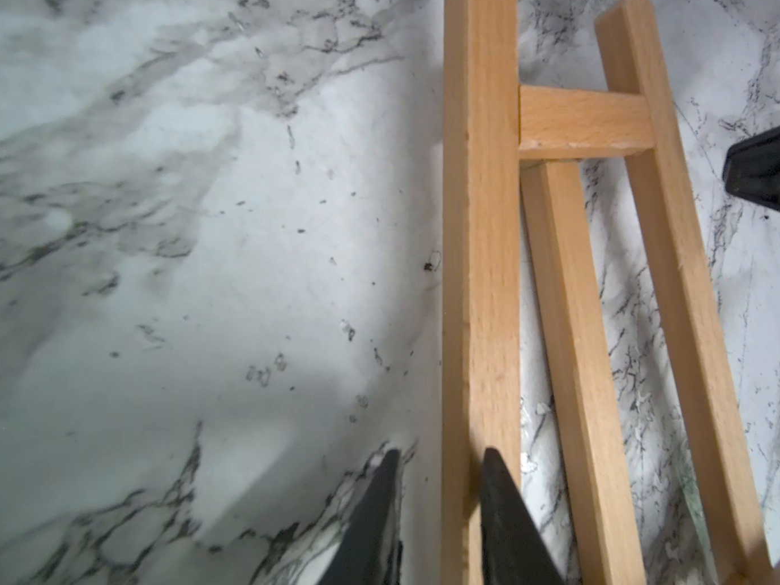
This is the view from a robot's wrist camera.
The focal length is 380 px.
Question: Which way and how far, on each of its three axes, should the hand travel to reach the easel?
[A] right 0.024 meters / down 0.067 meters / forward 0.048 meters [B] right 0.024 meters / up 0.067 meters / forward 0.048 meters [C] left 0.024 meters / up 0.067 meters / forward 0.048 meters [D] left 0.024 meters / down 0.067 meters / forward 0.048 meters
Answer: [B] right 0.024 meters / up 0.067 meters / forward 0.048 meters

